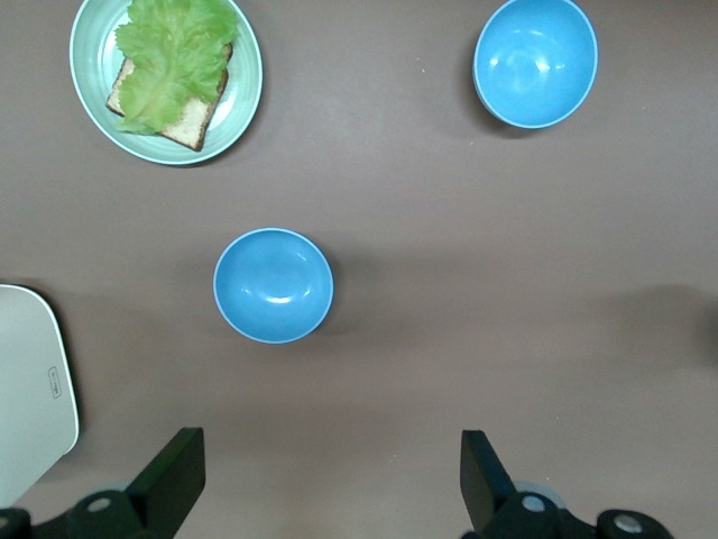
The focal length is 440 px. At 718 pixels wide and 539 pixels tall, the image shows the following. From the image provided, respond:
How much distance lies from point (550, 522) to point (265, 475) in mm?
577

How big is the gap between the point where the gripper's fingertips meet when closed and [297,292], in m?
0.378

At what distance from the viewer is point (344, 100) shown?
0.502 metres

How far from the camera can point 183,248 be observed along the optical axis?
0.527 metres

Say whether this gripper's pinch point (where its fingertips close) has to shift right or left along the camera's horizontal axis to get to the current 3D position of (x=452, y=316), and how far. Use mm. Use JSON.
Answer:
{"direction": "right", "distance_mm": 127}

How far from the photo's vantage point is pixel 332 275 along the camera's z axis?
0.545 metres

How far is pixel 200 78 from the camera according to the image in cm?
45.0

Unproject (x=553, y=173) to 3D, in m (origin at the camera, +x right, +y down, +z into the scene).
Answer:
(0.236, -0.124, 0.534)

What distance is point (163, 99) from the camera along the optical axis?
1.507 feet

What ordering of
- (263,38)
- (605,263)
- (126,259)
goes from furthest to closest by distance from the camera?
(605,263), (126,259), (263,38)

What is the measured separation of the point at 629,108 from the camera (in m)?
0.523

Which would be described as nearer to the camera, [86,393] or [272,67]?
[272,67]

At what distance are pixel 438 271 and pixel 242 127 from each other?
0.286 metres

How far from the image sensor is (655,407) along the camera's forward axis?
0.612 metres

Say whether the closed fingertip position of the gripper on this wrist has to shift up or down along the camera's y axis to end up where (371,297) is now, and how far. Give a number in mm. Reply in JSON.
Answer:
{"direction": "up", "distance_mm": 34}

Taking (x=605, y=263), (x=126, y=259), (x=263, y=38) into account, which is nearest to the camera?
(x=263, y=38)

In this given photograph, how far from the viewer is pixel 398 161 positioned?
20.47 inches

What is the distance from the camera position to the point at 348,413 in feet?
1.923

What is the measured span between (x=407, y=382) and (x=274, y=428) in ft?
0.624

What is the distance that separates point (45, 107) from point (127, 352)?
29.9cm

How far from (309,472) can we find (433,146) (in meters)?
0.463

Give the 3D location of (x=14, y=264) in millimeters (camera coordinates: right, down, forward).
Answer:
(-419, -12, 518)

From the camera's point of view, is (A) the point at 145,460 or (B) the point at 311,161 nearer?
(B) the point at 311,161

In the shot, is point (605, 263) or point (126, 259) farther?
point (605, 263)

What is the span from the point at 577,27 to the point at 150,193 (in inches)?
20.31

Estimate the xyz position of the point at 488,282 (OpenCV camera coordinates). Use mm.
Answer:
(162, 10, 559)

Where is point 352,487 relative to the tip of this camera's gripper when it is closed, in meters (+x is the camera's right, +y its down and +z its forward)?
(-0.003, 0.239, 0.447)
